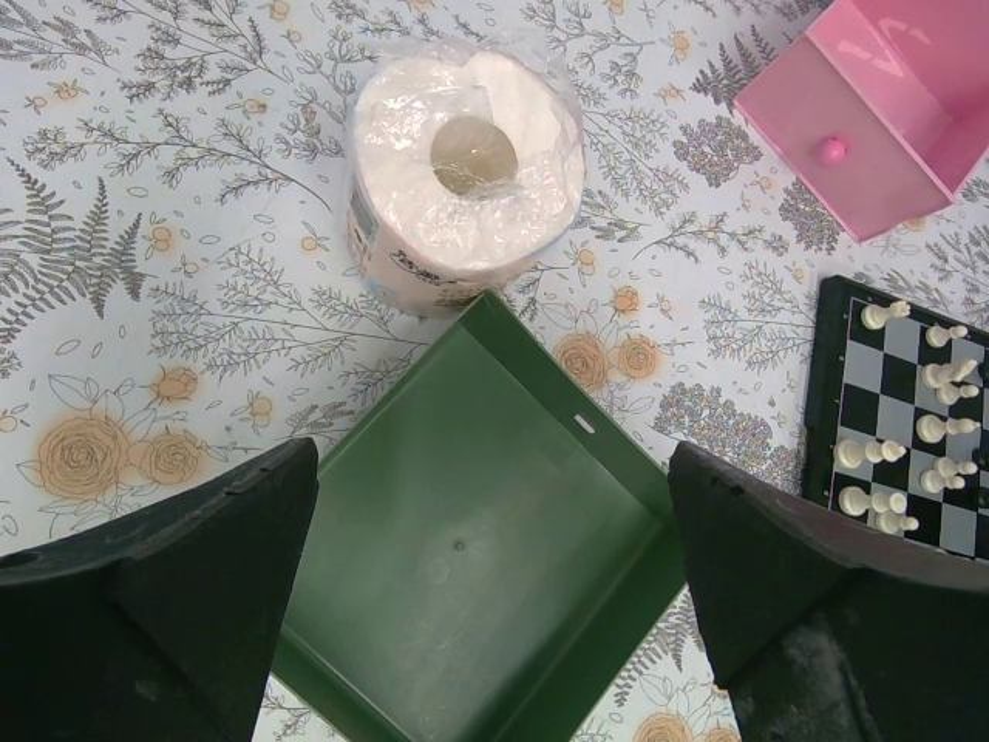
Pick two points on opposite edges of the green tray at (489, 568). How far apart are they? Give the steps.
True span ≈ 18.8 cm
Edges: (341, 443), (601, 692)
Span in pixels = √((601 − 341)² + (692 − 443)²) = 360 px
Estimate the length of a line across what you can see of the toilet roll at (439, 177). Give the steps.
True span ≈ 10.3 cm
Edges: (353, 176), (582, 181)
Span in pixels = √((582 − 353)² + (181 − 176)²) = 229 px
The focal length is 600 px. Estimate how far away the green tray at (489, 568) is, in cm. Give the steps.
Distance from the camera = focal length × true span ÷ span in pixels = 600 × 18.8 ÷ 360 = 31.3 cm
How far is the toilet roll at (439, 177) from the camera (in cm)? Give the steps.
Distance from the camera = focal length × true span ÷ span in pixels = 600 × 10.3 ÷ 229 = 27.0 cm
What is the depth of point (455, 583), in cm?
34.0
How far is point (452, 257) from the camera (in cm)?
25.6
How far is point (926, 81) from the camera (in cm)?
49.6
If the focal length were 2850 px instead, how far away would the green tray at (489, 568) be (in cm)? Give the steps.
Distance from the camera = focal length × true span ÷ span in pixels = 2850 × 18.8 ÷ 360 = 148.8 cm
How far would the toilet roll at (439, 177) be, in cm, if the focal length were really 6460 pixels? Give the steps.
Distance from the camera = focal length × true span ÷ span in pixels = 6460 × 10.3 ÷ 229 = 290.6 cm
